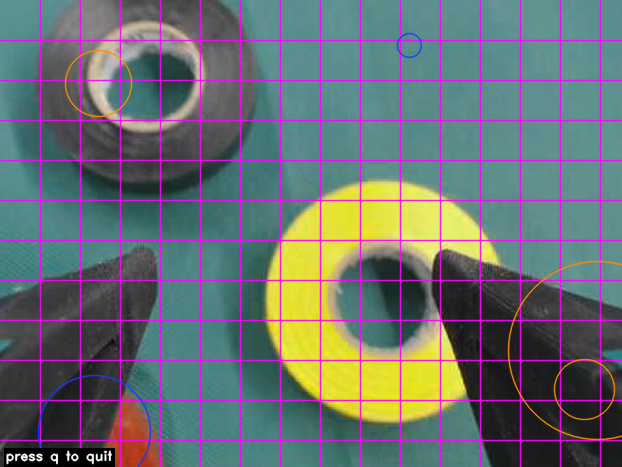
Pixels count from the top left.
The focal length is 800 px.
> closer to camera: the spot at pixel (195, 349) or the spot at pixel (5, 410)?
The spot at pixel (5, 410).
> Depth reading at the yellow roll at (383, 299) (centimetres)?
26.4 centimetres.
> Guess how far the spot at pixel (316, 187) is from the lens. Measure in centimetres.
26.9 centimetres.
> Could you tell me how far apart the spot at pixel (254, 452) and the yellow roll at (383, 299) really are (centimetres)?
6.5 centimetres.
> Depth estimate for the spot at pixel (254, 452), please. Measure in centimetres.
25.2 centimetres.
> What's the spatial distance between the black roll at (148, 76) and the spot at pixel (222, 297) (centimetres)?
8.0 centimetres.
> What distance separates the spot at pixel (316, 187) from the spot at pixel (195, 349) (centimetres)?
6.7 centimetres.
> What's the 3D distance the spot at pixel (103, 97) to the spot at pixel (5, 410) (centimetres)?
17.6 centimetres.
